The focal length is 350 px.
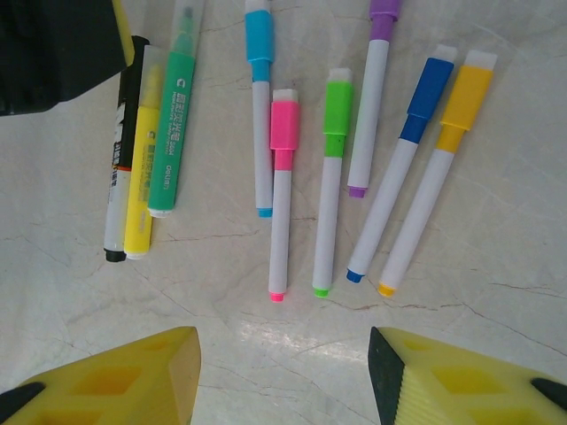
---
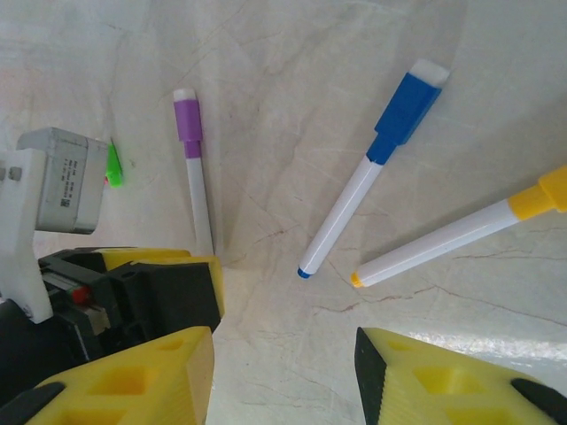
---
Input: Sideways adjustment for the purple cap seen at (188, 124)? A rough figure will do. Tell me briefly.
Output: Close to 6 cm left.
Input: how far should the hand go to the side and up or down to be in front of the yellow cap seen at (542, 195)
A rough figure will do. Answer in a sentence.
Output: It needs 8 cm right and 3 cm up.
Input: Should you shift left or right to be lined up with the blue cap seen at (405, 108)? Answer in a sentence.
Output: I'm going with right.
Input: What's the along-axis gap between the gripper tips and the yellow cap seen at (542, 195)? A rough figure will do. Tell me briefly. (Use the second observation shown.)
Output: Approx. 3 cm.
